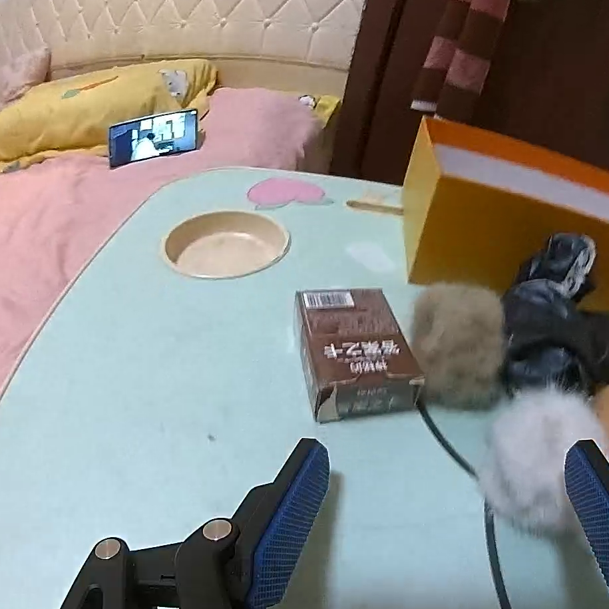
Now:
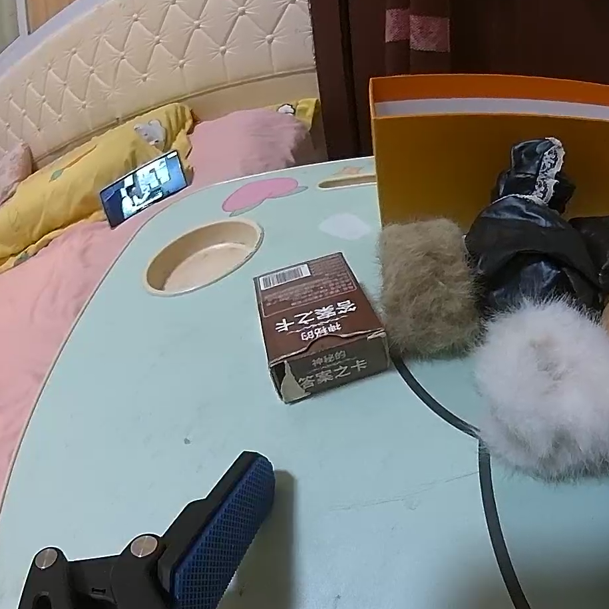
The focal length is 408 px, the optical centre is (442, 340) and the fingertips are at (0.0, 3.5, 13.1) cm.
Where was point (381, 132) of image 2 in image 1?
[442, 188]
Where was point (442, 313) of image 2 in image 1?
[474, 373]
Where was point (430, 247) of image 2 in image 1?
[479, 316]
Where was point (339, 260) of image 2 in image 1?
[379, 297]
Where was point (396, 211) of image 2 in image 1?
[429, 260]
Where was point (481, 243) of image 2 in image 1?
[513, 320]
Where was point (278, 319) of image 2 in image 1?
[326, 343]
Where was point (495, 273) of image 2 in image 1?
[522, 349]
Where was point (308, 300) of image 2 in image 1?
[354, 331]
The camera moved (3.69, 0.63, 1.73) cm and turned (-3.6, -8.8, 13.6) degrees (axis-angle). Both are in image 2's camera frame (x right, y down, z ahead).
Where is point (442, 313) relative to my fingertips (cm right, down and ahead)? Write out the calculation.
Same point in image 1: (474, 373)
Lens distortion: small
Without the rotation = (474, 373) rotated by (3.6, 8.8, -13.6) degrees = (542, 332)
Parallax in x = 542 - 442 = 100 px
Pixels from centre = 542 - 442 = 100 px
Depth = (focal length × move right - pixels from centre × move ahead) / parallax = (408 × 3.69 - 100 × 1.73) / 100 = (1505.52 - 173) / 100 = 1332.52 / 100 = 13.3 cm
Right of the camera = (x - centre x) × depth / focal length = (442 - 442) × 13.3 / 408 = 0.0 cm
Down from the camera = (y - centre y) × depth / focal length = (313 - 340) × 13.3 / 408 = -0.9 cm
From the fingertips = (right, down, depth) - fingertips = (0.0, -0.9, 13.3) - (0.0, 3.5, 13.1) = (0.0, -4.4, 0.2) cm
Between the fingers? no
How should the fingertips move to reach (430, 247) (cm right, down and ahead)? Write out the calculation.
Same point in image 1: (479, 316)
Lens distortion: small
Without the rotation = (479, 316) rotated by (3.6, 8.8, -13.6) degrees = (533, 274)
Parallax in x = 533 - 430 = 103 px
Pixels from centre = 533 - 442 = 91 px
Depth = (focal length × move right - pixels from centre × move ahead) / parallax = (408 × 3.69 - 91 × 1.73) / 103 = (1505.52 - 157.43) / 103 = 1348.09 / 103 = 13.1 cm
Right of the camera = (x - centre x) × depth / focal length = (430 - 442) × 13.1 / 408 = -0.4 cm
Down from the camera = (y - centre y) × depth / focal length = (247 - 340) × 13.1 / 408 = -3.0 cm
From the fingertips = (right, down, depth) - fingertips = (-0.4, -3.0, 13.1) - (0.0, 3.5, 13.1) = (-0.4, -6.5, 0.0) cm
Between the fingers? no
